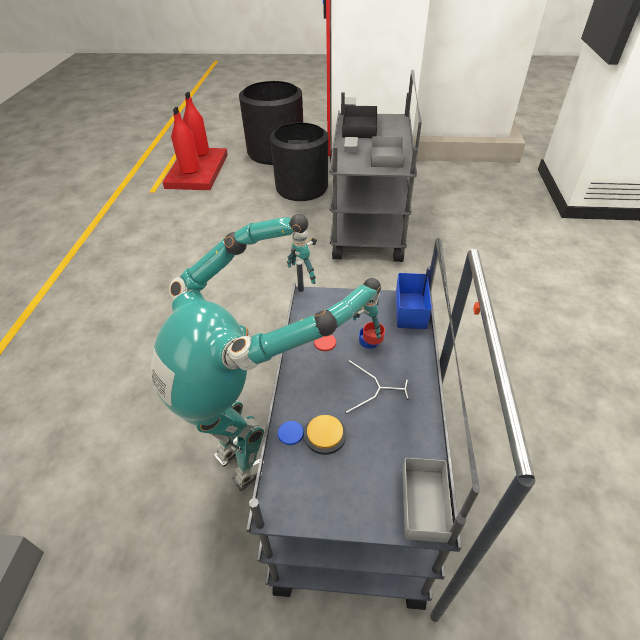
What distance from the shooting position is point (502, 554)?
7.552ft

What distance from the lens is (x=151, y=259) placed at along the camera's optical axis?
402.6cm

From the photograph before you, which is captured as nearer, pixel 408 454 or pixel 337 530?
pixel 337 530

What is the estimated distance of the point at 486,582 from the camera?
2.216 metres

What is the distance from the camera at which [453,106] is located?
4875 mm

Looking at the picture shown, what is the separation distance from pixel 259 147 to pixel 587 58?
3.190 metres

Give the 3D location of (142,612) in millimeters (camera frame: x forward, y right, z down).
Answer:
(2157, -829, 1366)

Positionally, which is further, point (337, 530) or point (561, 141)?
point (561, 141)

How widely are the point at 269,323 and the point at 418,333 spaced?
58.12 inches

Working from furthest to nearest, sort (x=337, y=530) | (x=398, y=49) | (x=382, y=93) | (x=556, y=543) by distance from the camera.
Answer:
(x=382, y=93) > (x=398, y=49) > (x=556, y=543) > (x=337, y=530)

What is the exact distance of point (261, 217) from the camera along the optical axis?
4452mm

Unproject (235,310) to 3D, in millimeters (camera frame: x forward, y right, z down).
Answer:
(3559, -651, -73)

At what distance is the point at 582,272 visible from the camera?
379.2 cm

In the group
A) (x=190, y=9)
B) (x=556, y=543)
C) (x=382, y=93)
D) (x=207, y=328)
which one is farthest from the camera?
(x=190, y=9)

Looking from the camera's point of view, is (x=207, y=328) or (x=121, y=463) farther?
(x=121, y=463)

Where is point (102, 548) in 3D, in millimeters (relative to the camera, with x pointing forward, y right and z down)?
(2359, -1111, 1167)

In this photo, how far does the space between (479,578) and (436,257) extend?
156.2 centimetres

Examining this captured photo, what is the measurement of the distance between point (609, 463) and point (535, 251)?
1.978 meters

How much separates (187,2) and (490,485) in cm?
848.8

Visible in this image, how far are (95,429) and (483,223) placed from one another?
3.616m

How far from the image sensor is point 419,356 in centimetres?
215.3

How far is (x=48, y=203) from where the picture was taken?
15.446 ft

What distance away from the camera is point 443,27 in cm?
437.4
